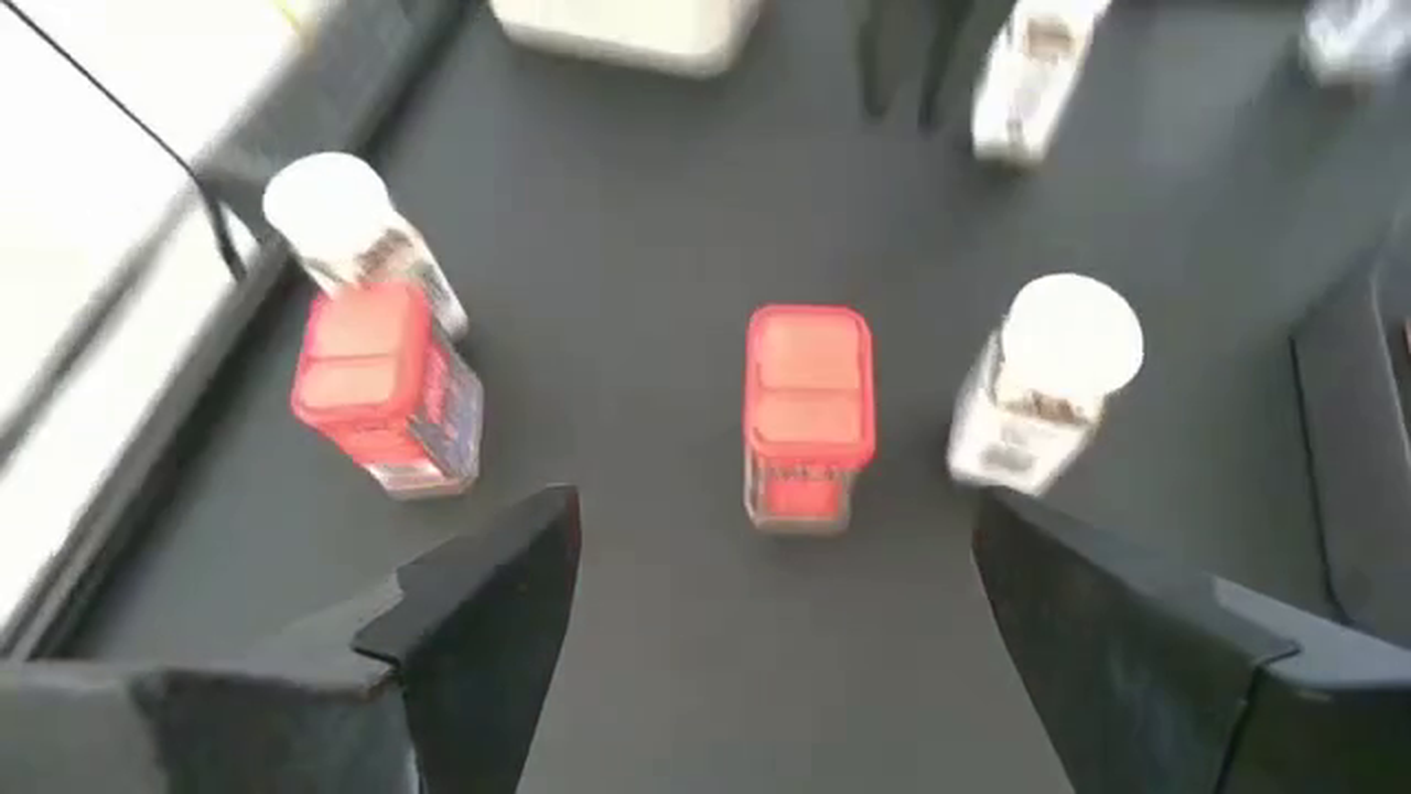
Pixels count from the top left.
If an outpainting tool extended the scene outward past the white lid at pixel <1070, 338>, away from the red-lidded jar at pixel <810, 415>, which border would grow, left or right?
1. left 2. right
2
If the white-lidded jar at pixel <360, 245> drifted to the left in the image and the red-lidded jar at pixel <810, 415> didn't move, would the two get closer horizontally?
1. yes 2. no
2
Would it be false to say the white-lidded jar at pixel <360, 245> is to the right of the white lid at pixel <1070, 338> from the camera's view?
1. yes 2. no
1
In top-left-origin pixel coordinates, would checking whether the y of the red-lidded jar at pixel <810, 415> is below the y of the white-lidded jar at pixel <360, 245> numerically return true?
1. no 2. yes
1
